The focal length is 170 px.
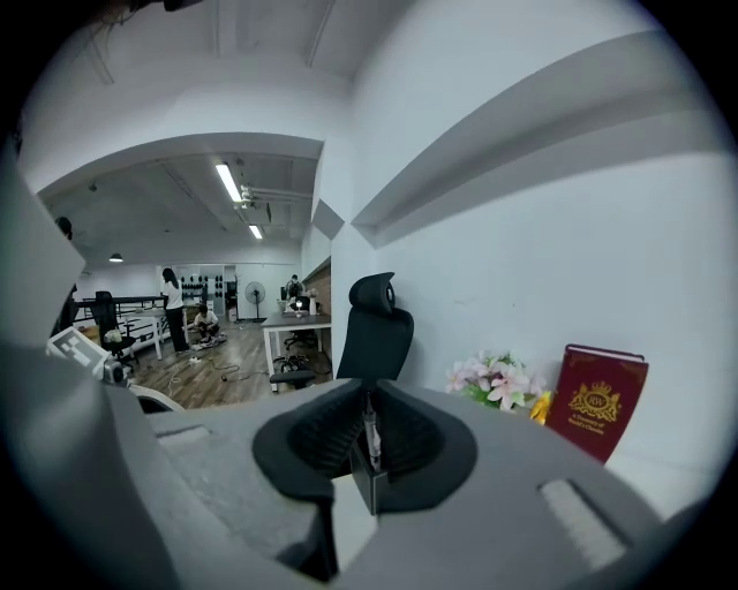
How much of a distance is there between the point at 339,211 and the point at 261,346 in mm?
3275

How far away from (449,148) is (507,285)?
1.353 feet

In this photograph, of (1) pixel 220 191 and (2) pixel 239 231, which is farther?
(2) pixel 239 231

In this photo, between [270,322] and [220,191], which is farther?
[220,191]

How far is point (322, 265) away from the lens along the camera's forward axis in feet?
7.60

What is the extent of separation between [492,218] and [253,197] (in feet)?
11.82

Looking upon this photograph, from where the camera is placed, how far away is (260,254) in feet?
14.04

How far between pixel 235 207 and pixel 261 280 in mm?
2034

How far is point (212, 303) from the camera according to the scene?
4.03m

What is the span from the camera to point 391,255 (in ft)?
2.90

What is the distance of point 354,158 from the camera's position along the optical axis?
93.2cm

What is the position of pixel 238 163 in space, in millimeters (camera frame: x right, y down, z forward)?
(-1930, -1894, 1793)

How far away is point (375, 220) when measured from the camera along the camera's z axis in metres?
0.95

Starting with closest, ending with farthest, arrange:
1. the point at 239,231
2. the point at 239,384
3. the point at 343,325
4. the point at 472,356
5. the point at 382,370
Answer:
the point at 472,356 → the point at 382,370 → the point at 343,325 → the point at 239,384 → the point at 239,231

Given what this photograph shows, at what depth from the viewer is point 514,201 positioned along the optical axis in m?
0.34

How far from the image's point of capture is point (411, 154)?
458 millimetres

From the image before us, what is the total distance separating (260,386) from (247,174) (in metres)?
3.53

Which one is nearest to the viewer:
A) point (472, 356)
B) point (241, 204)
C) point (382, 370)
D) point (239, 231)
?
point (472, 356)

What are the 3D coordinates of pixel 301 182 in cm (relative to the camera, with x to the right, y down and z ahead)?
(-131.9, -209.9, 283.5)

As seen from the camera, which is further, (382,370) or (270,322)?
(270,322)

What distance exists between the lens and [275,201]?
2.84 m

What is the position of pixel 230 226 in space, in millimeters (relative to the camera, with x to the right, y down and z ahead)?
(-4013, -1908, 3963)

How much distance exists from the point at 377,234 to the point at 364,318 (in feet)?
1.72
